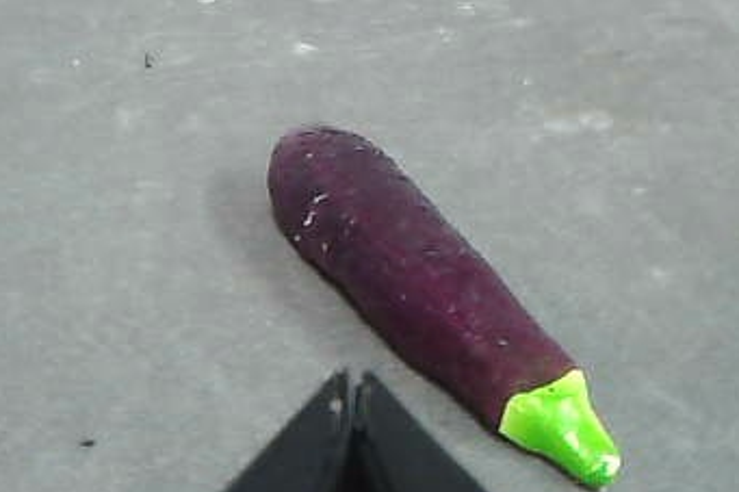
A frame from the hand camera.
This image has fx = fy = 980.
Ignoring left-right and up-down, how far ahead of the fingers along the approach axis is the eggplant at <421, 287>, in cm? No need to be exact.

14 centimeters

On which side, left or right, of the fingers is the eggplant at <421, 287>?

right

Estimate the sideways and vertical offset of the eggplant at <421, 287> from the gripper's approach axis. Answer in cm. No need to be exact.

right: 2 centimeters, then down: 5 centimeters

